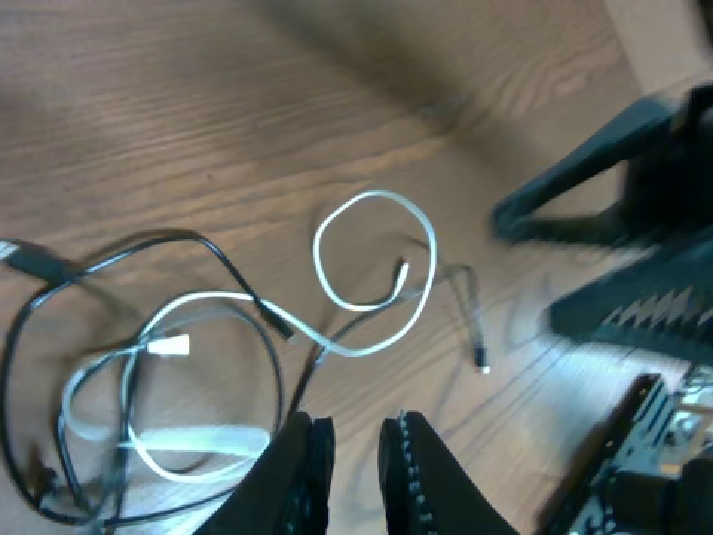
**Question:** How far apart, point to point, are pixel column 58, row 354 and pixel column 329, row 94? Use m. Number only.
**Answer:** 0.299

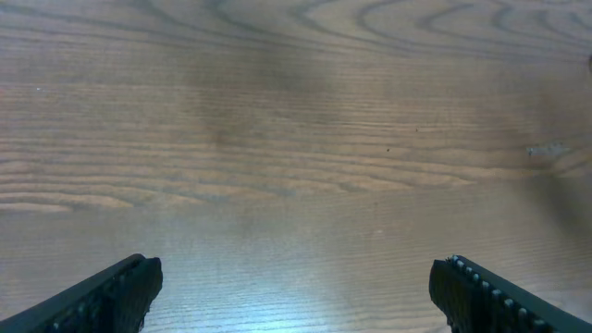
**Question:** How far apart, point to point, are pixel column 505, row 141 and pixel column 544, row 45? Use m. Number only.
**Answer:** 0.197

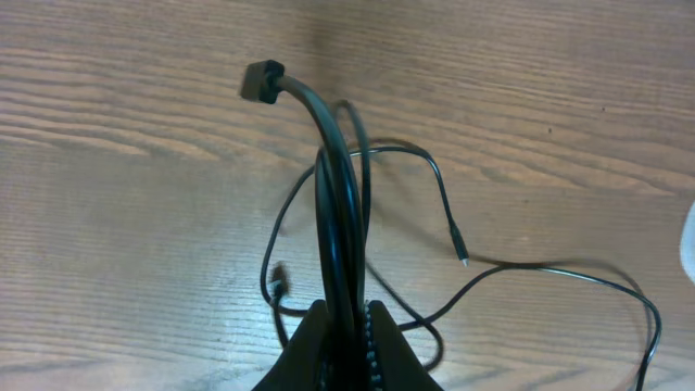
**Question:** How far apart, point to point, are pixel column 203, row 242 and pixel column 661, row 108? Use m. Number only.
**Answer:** 0.465

